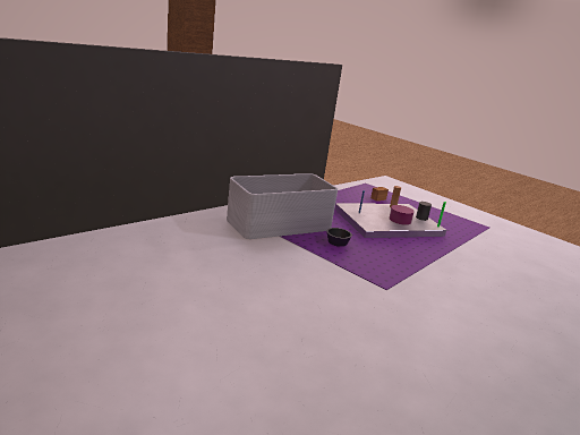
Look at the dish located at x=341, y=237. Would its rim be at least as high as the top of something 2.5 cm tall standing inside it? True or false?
False
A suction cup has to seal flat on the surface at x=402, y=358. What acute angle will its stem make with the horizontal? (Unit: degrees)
~90 deg
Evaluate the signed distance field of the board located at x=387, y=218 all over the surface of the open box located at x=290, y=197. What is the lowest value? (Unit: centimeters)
~5.8 cm
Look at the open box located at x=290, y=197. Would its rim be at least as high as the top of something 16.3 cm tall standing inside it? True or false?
False
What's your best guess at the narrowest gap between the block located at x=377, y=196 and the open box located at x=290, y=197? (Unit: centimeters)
~23.4 cm
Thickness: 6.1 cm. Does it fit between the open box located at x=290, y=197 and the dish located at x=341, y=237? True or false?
False
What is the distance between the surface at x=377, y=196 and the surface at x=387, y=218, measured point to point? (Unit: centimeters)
~15.8 cm
